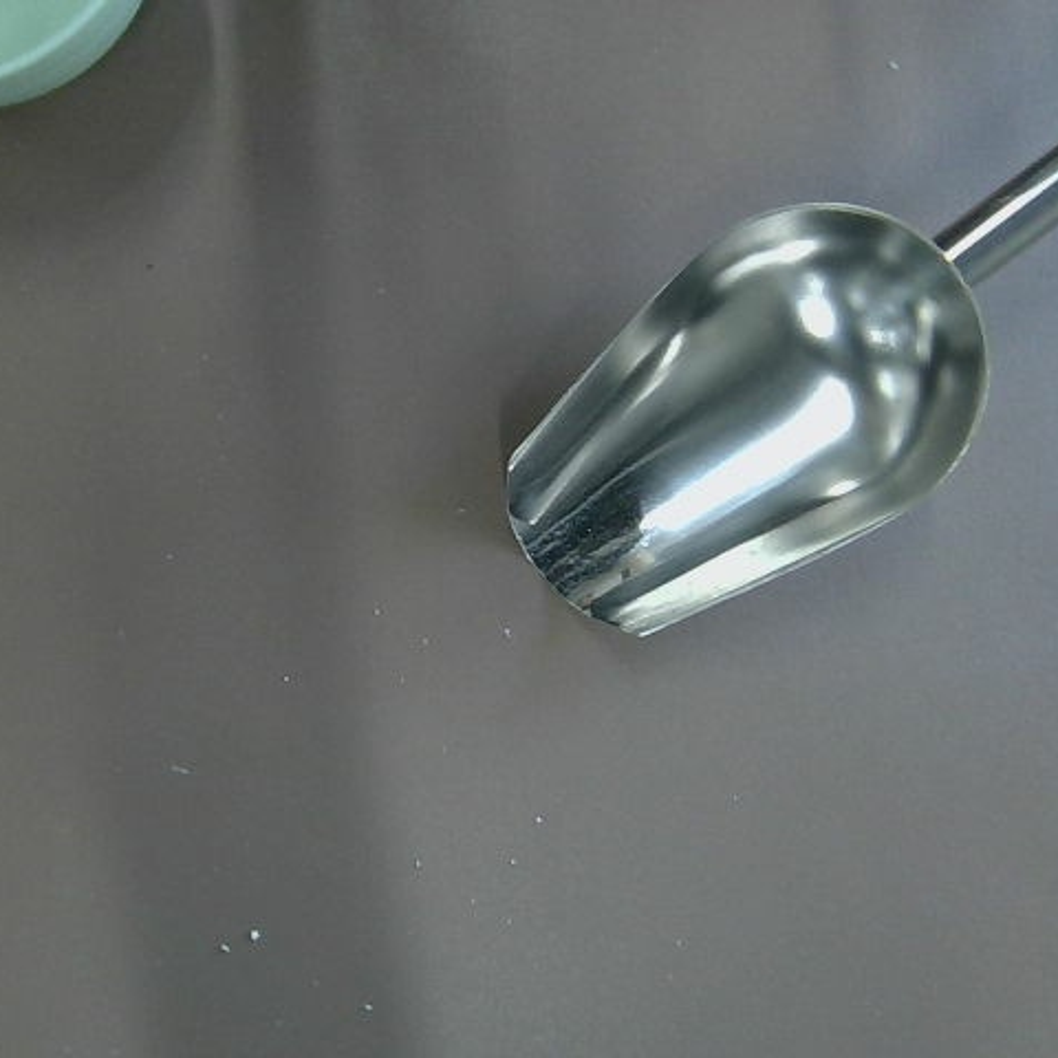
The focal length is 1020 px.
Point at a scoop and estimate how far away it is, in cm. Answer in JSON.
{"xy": [752, 422], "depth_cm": 31.0}
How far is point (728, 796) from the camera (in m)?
0.335
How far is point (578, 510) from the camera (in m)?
0.321
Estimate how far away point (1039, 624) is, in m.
0.333
